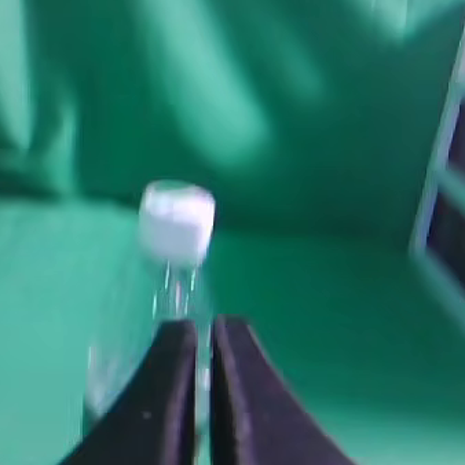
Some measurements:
### In which direction and by how much should the end effector translate sideways to align with the bottle cap?
left: 1.1 cm

### How far does the camera sit from the bottle cap?
27.6 cm

